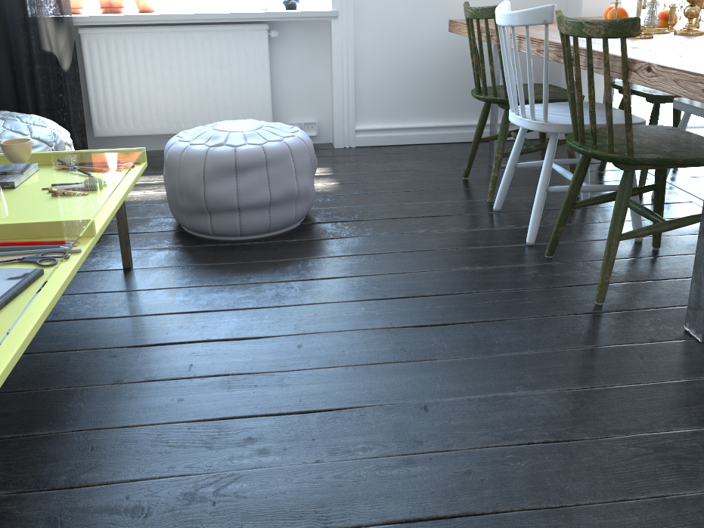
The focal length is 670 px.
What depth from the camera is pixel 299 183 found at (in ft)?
8.20

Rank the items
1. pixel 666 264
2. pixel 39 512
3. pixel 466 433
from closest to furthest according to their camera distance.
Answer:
1. pixel 39 512
2. pixel 466 433
3. pixel 666 264

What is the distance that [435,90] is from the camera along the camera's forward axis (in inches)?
148

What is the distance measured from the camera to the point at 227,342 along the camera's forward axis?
1829 mm

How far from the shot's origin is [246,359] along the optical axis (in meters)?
1.75

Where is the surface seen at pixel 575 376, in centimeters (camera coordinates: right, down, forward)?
(54, 27, 165)

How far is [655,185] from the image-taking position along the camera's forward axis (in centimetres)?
222

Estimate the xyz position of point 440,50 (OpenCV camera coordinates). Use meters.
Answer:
(0.50, -1.20, 3.67)

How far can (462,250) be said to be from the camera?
93.7 inches

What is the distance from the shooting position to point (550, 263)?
2270 mm

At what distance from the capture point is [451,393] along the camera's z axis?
160 centimetres

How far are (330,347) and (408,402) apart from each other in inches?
12.0

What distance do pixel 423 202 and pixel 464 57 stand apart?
4.19 ft

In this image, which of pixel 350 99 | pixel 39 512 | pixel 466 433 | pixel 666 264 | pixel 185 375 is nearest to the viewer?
pixel 39 512

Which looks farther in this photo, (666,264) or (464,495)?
(666,264)

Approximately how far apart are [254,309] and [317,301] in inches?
7.5

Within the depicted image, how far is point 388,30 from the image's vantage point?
3.59 m

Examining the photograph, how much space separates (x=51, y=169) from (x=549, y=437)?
875cm

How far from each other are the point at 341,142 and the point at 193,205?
1.52m

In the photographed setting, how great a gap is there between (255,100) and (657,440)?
2846 millimetres

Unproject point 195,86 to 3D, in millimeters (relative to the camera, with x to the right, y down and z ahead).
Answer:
(-869, -983, 3611)

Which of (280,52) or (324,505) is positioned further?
(280,52)
